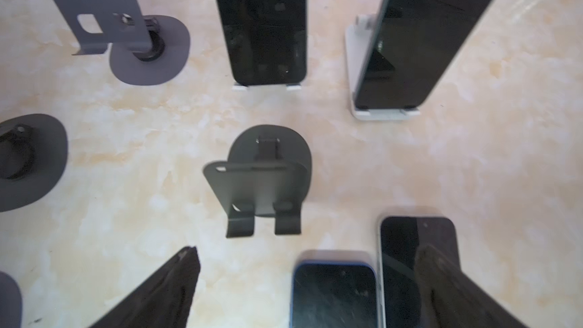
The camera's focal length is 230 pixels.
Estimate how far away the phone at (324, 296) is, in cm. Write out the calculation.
Real size ≈ 7.0 cm
Edge pixels: (292, 296), (376, 296)
Apparent size = 376 - 292 = 84 px
Distance from the camera = focal length * real size / apparent size = 230 * 7.0 / 84 = 19.2 cm
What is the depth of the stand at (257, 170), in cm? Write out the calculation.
Real size ≈ 8.5 cm
Edge pixels: (255, 126), (260, 216)
Apparent size = sqrt((260 - 255)^2 + (216 - 126)^2) = 90 px
Distance from the camera = focal length * real size / apparent size = 230 * 8.5 / 90 = 21.7 cm
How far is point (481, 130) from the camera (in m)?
0.243
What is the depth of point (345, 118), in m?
0.238
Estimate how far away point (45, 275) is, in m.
0.186
